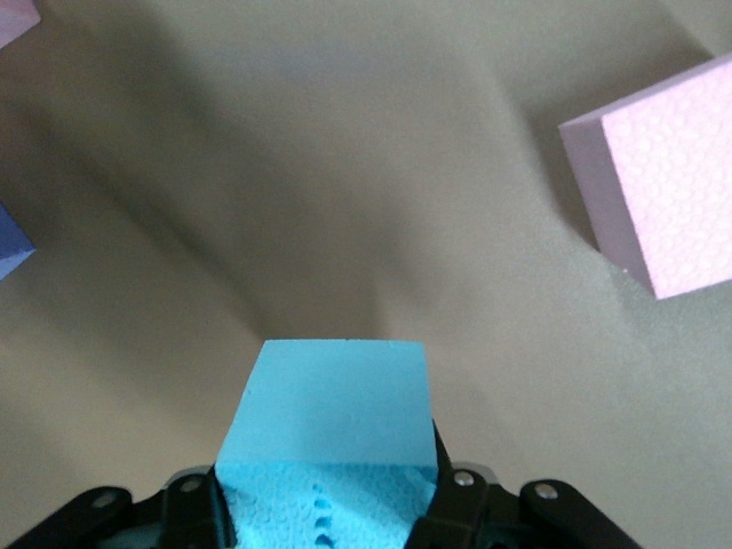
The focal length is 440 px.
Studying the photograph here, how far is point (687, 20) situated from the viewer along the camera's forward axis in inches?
6.46

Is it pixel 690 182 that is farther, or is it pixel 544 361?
pixel 544 361

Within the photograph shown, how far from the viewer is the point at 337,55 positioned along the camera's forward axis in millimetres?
194

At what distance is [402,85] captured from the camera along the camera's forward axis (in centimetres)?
19.2

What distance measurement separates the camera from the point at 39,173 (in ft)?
0.81

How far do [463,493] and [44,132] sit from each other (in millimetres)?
273

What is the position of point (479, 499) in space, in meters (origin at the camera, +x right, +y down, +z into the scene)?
(0.027, 0.054, 0.106)

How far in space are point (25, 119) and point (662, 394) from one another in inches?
14.01

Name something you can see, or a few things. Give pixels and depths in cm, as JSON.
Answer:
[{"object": "light blue block", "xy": [332, 428], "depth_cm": 12.1}, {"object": "pink block", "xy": [665, 172], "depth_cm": 12.7}]

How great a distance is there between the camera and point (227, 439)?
120mm

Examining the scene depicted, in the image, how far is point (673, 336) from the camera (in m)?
0.20

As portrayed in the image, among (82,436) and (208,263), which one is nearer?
(208,263)

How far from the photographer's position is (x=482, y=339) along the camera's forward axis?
218mm

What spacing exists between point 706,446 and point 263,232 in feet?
0.79

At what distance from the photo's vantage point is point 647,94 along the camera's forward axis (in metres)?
0.13

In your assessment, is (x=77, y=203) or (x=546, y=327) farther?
(x=77, y=203)

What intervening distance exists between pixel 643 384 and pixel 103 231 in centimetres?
29.3

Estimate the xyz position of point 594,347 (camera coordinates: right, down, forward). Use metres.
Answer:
(0.106, 0.033, 0.207)
